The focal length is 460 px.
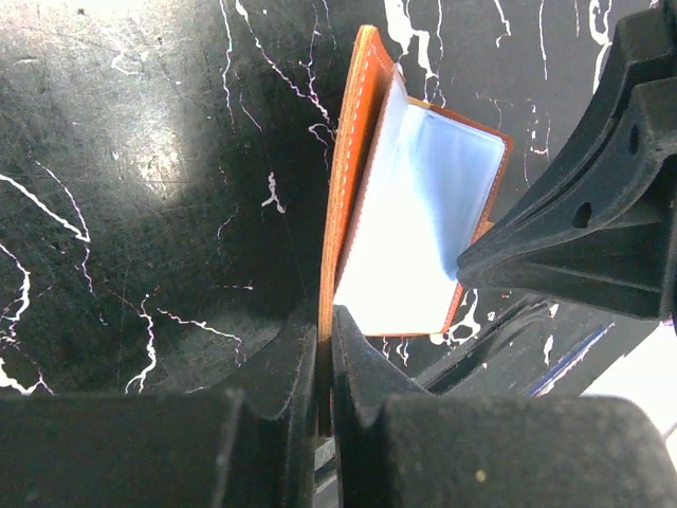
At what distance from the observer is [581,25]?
0.237 meters

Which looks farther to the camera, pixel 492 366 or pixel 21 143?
pixel 492 366

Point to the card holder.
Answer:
(352, 159)

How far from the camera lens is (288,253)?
17.8 centimetres

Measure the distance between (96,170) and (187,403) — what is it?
0.119 metres

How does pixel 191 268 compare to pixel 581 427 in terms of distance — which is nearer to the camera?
pixel 581 427

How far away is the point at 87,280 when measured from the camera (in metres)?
0.138

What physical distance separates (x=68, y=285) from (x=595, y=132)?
169mm

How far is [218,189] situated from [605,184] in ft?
0.391

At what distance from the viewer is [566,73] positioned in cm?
24.2

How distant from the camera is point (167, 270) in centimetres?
15.2

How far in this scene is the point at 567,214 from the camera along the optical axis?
0.151 metres

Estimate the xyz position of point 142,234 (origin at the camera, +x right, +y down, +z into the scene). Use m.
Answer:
(-0.062, -0.006, 0.144)

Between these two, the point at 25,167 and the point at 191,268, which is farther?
the point at 191,268

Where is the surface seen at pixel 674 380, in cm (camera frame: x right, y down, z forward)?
(41.5, 15.6, 56.5)

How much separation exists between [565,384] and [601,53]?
0.252 metres

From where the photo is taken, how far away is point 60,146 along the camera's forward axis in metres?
0.123

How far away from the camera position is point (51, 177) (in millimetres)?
124
